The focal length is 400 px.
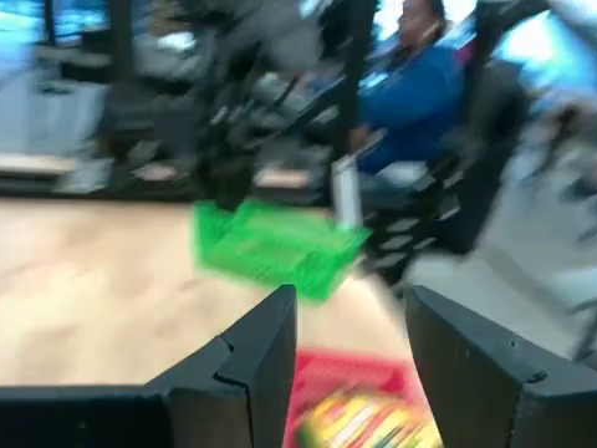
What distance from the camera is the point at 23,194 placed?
2.037 ft

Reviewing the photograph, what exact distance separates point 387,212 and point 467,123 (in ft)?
0.793

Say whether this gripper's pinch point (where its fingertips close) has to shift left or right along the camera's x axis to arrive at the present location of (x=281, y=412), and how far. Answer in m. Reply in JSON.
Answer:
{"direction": "left", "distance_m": 0.019}

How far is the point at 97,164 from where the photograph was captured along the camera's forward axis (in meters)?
0.686

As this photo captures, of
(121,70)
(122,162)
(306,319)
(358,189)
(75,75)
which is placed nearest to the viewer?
(306,319)

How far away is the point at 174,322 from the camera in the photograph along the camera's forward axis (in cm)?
44.5

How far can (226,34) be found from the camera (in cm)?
37.1

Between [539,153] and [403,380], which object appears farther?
[539,153]

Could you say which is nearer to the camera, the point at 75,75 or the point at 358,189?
the point at 358,189

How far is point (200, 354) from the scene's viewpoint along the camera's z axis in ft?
0.223

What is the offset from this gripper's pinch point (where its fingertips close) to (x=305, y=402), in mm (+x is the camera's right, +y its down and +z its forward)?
(-9, 135, 239)

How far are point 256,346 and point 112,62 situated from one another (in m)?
0.644

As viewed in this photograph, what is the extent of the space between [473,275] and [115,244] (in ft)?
7.092

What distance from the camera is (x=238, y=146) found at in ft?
1.280

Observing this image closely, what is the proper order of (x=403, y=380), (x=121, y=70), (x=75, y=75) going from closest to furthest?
(x=403, y=380)
(x=121, y=70)
(x=75, y=75)

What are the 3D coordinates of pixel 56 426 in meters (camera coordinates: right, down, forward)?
(-0.021, 0.018, 0.036)

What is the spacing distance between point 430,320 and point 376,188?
2.598 feet

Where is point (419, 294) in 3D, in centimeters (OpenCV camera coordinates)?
(3.0, 1.7, 9.7)

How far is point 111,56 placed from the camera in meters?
0.596

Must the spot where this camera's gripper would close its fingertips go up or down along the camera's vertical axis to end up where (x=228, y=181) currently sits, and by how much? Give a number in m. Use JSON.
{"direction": "up", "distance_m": 0.062}

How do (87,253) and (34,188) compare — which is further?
(34,188)

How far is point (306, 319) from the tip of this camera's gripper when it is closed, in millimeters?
385

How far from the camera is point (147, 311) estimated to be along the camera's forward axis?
0.452 meters

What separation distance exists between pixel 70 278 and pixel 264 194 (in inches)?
13.83

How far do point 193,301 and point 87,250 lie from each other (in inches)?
6.74

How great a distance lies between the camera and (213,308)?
47.5 cm

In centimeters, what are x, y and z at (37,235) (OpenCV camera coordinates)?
(-34.4, 1.6, 54.5)
